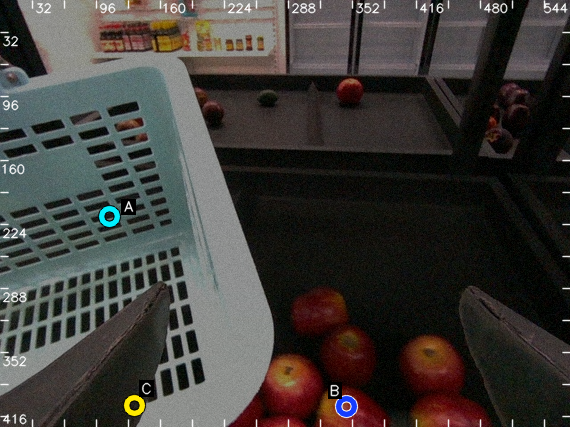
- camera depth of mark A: 36.4 cm
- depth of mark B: 40.3 cm
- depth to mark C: 8.2 cm
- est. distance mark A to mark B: 33.3 cm
